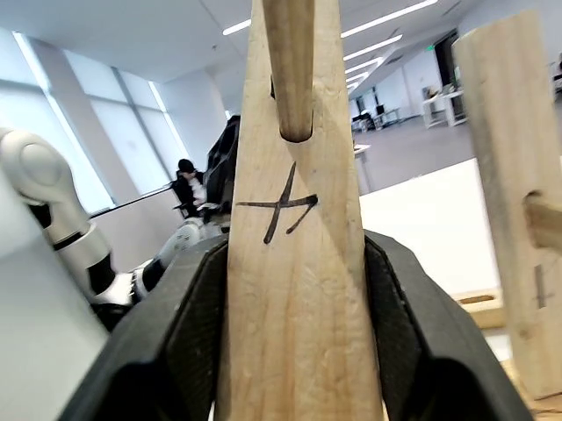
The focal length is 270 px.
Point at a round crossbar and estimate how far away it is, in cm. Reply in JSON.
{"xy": [289, 62], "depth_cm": 6.7}
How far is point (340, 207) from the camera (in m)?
0.084
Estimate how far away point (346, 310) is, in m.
0.075
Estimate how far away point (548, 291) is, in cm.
14.7
